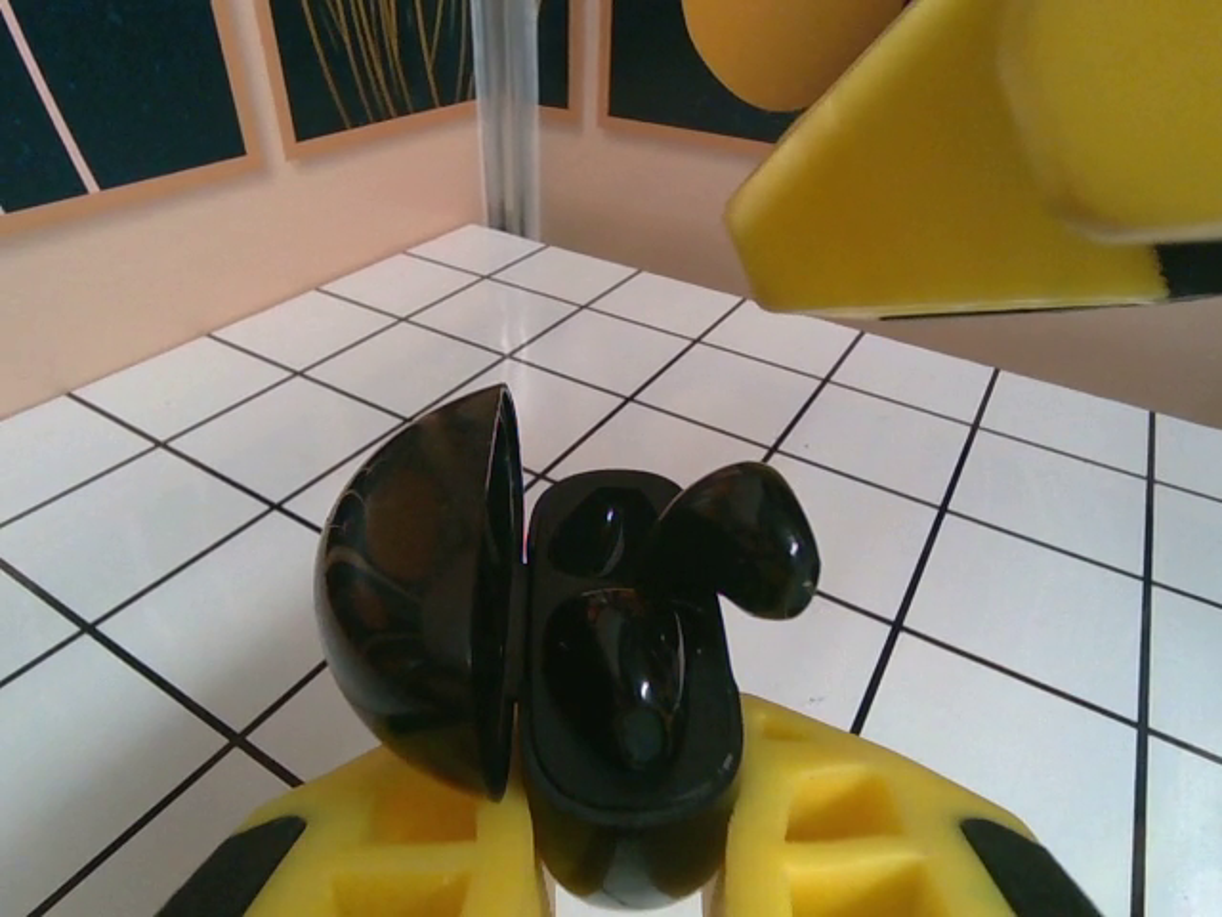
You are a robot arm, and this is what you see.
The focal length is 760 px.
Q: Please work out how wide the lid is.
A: 2.1 cm.
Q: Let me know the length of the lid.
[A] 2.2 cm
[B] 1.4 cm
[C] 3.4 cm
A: C
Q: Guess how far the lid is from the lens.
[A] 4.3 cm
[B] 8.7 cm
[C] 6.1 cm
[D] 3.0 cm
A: C
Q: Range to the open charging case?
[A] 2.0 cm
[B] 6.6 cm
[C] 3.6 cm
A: B
